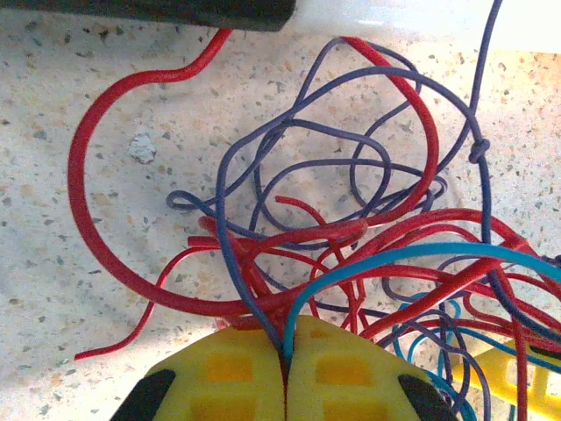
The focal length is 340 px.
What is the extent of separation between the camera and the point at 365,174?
0.124 meters

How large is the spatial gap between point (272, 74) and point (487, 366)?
138 millimetres

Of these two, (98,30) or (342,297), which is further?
(342,297)

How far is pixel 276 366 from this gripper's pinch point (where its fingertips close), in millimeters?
28

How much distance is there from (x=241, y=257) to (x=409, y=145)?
0.280ft

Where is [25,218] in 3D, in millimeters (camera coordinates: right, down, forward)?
(-69, 2, 92)

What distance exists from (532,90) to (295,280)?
132 mm

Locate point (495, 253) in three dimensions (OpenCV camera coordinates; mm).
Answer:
(38, 8, 60)

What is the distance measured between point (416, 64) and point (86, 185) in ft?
0.394

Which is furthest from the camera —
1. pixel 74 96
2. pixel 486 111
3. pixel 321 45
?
pixel 486 111

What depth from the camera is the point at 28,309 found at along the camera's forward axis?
9.4cm

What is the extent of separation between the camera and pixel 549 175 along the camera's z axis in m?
0.156

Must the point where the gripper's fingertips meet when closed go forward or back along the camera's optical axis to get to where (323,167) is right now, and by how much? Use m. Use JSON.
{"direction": "forward", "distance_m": 0.026}

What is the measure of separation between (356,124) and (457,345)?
3.86 inches

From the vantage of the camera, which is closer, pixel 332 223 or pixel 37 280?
pixel 37 280

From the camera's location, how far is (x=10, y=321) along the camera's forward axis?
9.3 cm

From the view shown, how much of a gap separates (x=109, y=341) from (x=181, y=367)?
0.168ft

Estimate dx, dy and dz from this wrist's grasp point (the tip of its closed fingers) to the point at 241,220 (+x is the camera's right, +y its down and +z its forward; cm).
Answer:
(-1.4, -3.1, 1.8)

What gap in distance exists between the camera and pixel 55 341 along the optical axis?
98 mm

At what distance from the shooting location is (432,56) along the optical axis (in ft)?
0.421

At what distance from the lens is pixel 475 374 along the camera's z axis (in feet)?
0.440

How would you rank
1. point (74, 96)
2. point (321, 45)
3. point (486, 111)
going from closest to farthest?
point (74, 96) < point (321, 45) < point (486, 111)

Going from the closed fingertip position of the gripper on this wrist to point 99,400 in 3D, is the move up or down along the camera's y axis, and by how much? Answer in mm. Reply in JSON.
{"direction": "down", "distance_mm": 24}

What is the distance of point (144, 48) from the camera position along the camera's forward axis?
0.097m

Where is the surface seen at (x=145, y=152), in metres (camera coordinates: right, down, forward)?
(-0.040, -0.017, 0.100)

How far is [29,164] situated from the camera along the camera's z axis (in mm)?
91
